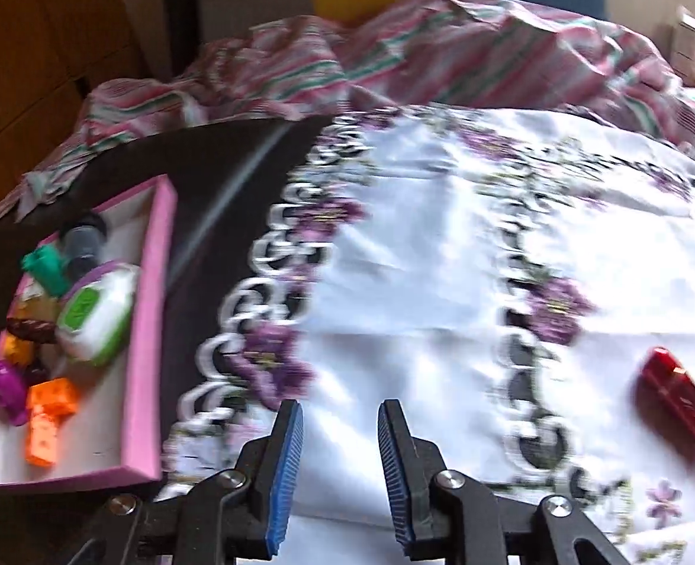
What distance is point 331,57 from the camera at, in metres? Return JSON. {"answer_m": 0.592}
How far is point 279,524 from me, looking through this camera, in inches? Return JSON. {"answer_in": 2.6}
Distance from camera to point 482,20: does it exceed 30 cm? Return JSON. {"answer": true}
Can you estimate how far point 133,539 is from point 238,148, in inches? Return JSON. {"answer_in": 17.4}
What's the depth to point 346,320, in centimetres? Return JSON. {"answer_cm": 22.5}
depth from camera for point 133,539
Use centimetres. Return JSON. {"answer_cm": 4.8}
